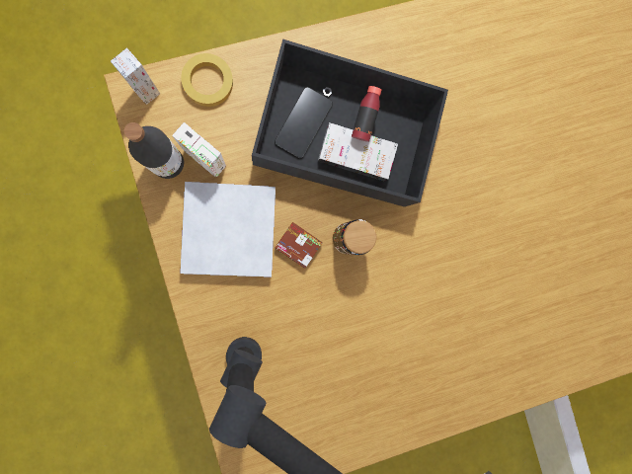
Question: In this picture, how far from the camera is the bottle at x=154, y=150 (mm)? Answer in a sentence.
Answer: It's about 907 millimetres away.

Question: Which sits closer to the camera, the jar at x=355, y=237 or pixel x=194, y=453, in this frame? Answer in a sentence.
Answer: The closer one is the jar at x=355, y=237.

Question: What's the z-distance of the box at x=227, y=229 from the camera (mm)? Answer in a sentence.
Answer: Its depth is about 1097 millimetres.

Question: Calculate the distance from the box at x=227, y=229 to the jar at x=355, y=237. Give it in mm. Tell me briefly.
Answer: Roughly 294 millimetres.

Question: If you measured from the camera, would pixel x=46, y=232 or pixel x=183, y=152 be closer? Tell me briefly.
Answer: Closer: pixel x=183, y=152

